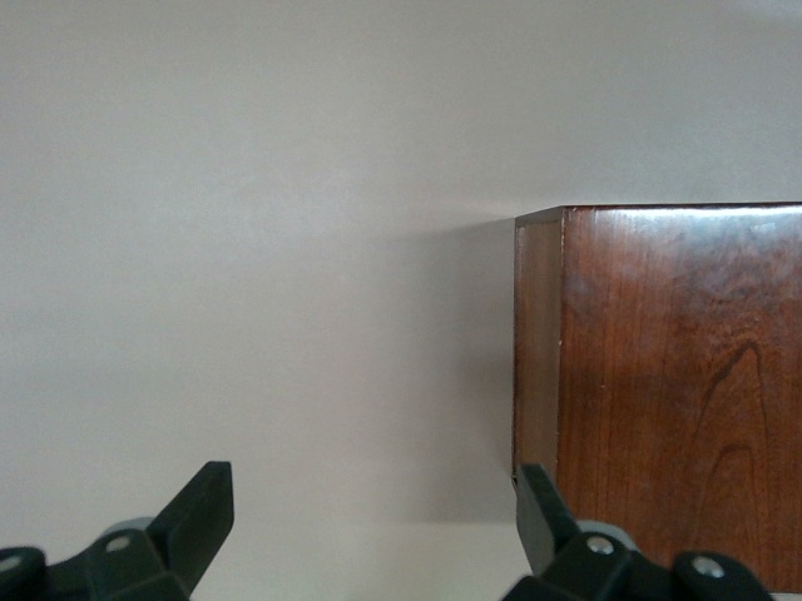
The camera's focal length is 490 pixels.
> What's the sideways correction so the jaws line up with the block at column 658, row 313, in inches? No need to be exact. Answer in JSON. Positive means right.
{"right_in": 9}
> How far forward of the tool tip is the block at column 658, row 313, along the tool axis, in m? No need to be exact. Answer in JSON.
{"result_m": 0.24}
